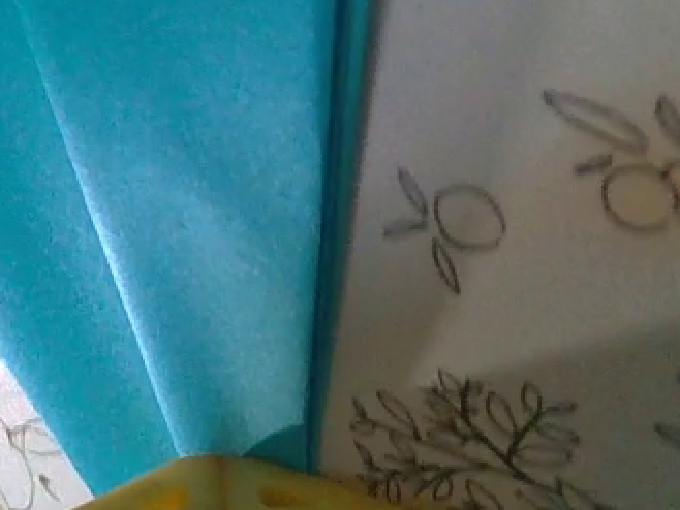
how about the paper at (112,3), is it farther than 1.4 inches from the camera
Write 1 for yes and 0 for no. 1
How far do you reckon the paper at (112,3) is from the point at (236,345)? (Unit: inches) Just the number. 1.4
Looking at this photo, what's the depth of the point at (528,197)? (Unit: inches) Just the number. 2.6
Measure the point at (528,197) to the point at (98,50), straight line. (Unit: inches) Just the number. 1.6
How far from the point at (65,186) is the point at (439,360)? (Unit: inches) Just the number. 1.7
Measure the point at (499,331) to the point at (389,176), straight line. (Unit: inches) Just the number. 0.6
